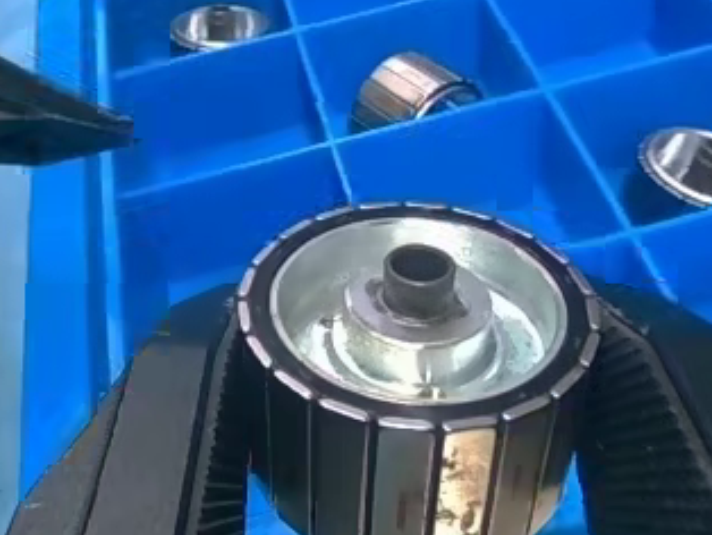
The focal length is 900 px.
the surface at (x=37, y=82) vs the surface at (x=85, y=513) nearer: The surface at (x=85, y=513)
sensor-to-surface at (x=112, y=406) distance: 2.9 inches
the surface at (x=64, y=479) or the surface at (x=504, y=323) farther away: The surface at (x=504, y=323)
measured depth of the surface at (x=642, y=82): 9.0 inches
